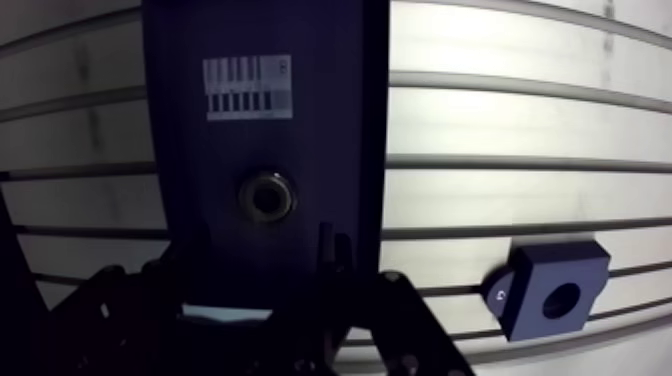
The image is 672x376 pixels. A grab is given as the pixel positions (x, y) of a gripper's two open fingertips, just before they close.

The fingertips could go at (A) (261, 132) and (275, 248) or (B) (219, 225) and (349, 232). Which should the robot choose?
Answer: A

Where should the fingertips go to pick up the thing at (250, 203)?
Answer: [[226, 176], [314, 212]]

